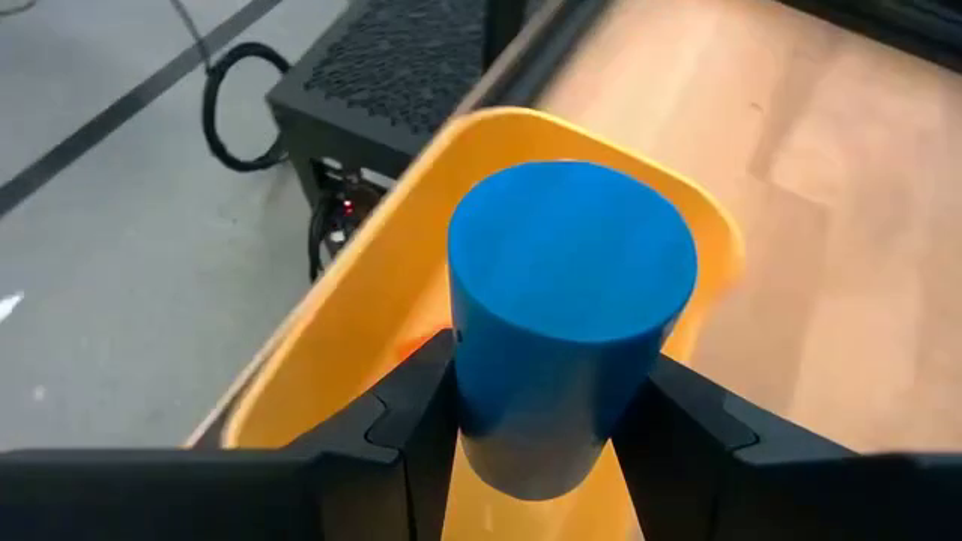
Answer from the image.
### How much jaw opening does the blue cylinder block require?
27 millimetres

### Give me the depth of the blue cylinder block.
54 millimetres

